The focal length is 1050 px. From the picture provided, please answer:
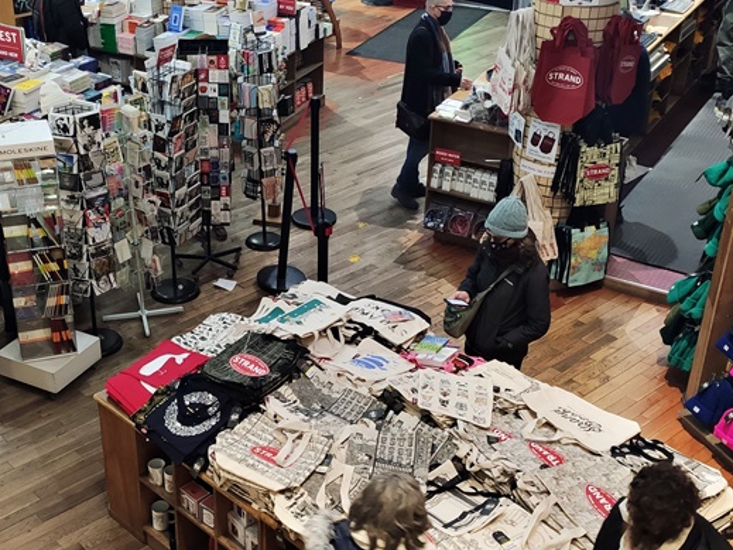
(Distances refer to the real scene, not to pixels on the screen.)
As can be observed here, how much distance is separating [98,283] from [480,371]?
105 inches

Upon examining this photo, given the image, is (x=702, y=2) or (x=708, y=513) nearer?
(x=708, y=513)

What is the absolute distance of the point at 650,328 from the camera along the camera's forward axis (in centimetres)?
729

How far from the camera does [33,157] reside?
5.75 metres

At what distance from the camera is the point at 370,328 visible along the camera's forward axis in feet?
17.3

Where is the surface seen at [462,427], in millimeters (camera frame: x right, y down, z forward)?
(418, 674, 4661)

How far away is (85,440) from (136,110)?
6.87ft

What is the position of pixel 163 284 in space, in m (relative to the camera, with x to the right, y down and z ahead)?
(-1.46, 0.07, 7.39)

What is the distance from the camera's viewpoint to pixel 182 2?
33.0ft

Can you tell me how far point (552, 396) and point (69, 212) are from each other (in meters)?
3.04

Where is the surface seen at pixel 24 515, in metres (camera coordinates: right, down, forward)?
(-1.80, 1.26, 5.35)

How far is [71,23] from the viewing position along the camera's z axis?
29.5 feet

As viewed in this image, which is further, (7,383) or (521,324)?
(7,383)

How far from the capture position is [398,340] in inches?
204

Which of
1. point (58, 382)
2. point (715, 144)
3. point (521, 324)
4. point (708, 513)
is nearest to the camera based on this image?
point (708, 513)

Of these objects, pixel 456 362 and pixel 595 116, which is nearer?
pixel 456 362

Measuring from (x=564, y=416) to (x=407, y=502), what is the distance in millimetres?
1773

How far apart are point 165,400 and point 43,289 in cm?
175

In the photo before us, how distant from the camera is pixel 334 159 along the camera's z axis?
968cm

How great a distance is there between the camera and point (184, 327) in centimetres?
700

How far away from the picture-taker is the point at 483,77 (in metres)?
8.53

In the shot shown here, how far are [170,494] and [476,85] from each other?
15.1ft

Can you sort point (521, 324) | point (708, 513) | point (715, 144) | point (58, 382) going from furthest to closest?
1. point (715, 144)
2. point (58, 382)
3. point (521, 324)
4. point (708, 513)
